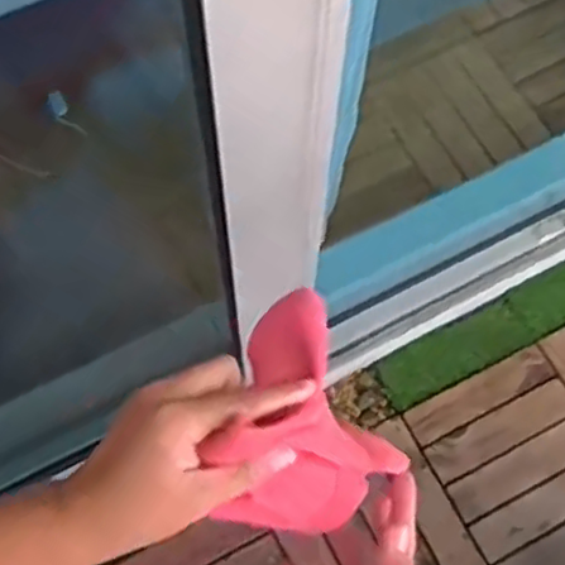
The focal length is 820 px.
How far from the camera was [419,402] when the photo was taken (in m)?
1.475

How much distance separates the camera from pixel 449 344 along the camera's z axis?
1.498 meters

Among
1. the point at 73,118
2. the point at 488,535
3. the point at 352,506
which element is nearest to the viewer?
the point at 352,506

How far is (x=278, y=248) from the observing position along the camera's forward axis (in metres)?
0.821

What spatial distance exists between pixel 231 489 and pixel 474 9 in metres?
1.475

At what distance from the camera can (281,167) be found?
0.716m

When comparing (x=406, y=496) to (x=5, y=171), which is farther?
(x=5, y=171)

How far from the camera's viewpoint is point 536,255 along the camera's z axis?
1.497m

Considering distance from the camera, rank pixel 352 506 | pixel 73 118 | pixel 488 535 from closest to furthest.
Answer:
pixel 352 506, pixel 488 535, pixel 73 118

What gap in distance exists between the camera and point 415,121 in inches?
66.27

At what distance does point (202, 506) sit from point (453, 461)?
1.048 metres

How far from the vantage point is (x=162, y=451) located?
432 mm

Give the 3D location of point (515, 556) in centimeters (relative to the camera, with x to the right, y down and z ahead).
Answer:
(38.5, 45.4, 135.7)

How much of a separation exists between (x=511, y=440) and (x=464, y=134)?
642mm

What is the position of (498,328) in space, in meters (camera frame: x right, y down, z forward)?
(0.398, 0.084, 1.500)

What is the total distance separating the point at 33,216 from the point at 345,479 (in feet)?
4.092

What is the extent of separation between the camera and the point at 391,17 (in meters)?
1.798

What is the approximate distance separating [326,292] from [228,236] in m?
0.647

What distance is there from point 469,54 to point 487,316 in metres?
0.565

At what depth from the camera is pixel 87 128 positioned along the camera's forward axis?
1.593 meters

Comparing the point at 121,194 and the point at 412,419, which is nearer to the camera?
the point at 412,419

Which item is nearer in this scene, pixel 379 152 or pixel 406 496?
pixel 406 496

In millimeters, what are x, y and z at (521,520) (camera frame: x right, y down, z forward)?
(401, 399, 1375)
